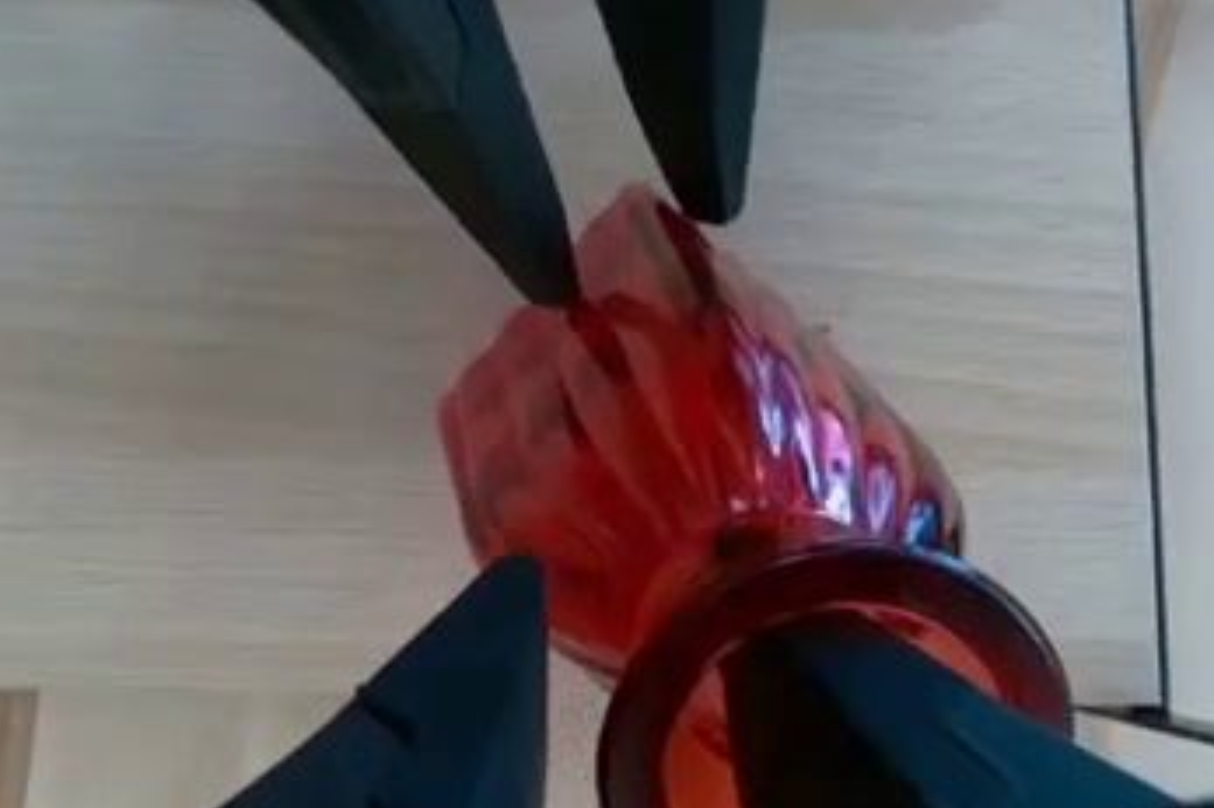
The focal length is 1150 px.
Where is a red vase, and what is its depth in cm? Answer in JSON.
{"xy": [687, 456], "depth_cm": 12.1}
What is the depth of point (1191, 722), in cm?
25.2
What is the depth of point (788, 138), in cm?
22.1
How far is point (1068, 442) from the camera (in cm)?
21.5
